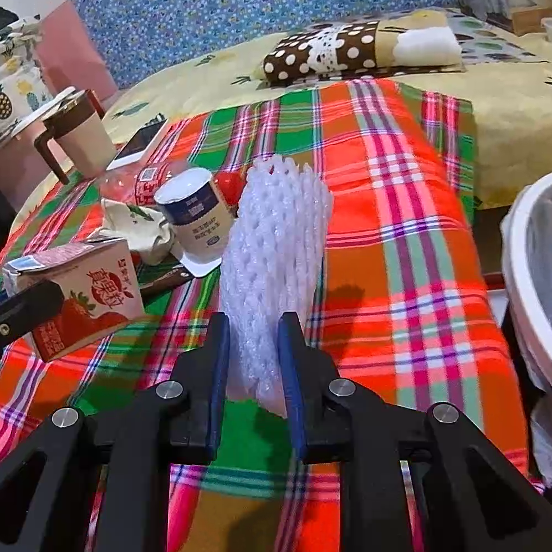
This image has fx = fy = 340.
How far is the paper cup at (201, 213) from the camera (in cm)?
25.2
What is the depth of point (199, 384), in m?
0.082
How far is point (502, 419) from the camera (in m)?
0.112
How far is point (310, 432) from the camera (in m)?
0.066
